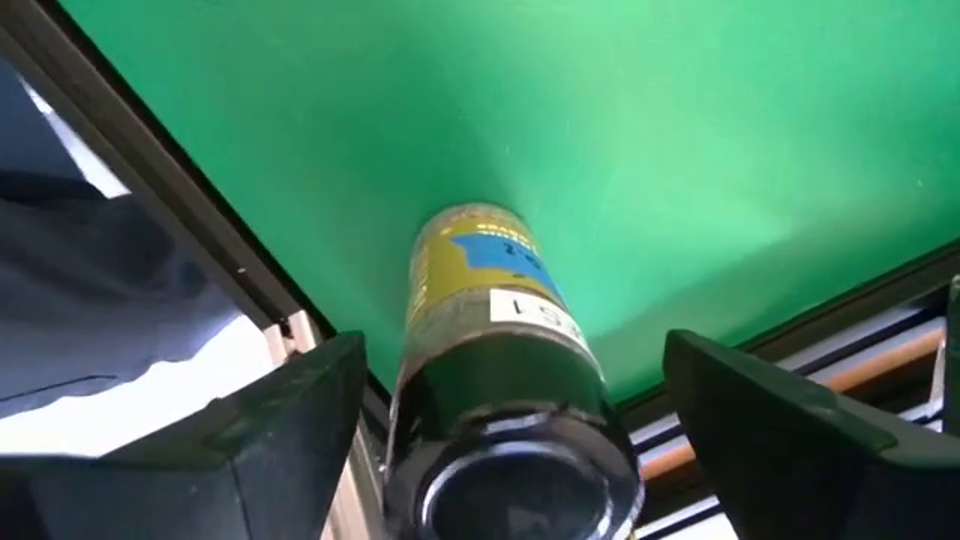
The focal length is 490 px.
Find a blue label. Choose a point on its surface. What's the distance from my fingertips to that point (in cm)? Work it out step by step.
Where the fingertips would meet: pixel (525, 353), depth ≈ 10.9 cm
Blue label: pixel (495, 252), depth ≈ 12.1 cm
Forward = object depth - fingertip depth = 12.1 - 10.9 = 1.2 cm
Right of the fingertips ≈ -0.6 cm
Down from the fingertips ≈ -2.3 cm
Distance = √(forward² + right² + down²) = √(1.2² + (-0.6)² + (-2.3)²) = 2.7 cm
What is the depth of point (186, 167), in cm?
15.5
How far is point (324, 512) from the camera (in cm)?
8.4
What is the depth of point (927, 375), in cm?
18.4
